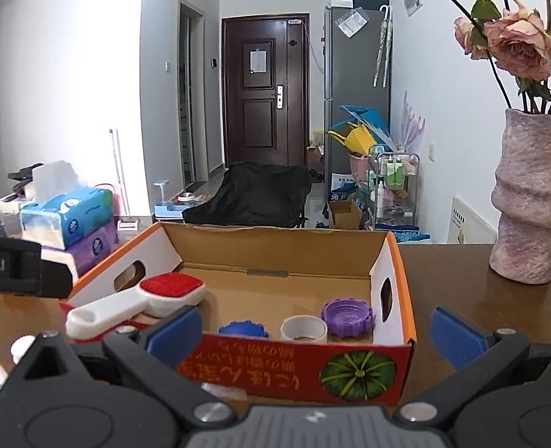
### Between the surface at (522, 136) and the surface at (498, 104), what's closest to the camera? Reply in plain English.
Weighing the surface at (522, 136) against the surface at (498, 104) for camera distance, the nearer is the surface at (522, 136).

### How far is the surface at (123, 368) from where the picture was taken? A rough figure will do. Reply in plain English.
Relative to the camera, the surface at (123, 368) sits at a depth of 7 cm.

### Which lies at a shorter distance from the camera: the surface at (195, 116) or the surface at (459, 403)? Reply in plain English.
Between the surface at (195, 116) and the surface at (459, 403), the lens is nearest to the surface at (459, 403).

